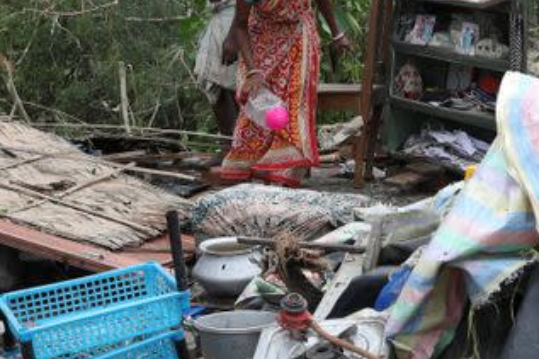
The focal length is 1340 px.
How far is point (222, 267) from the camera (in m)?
6.340
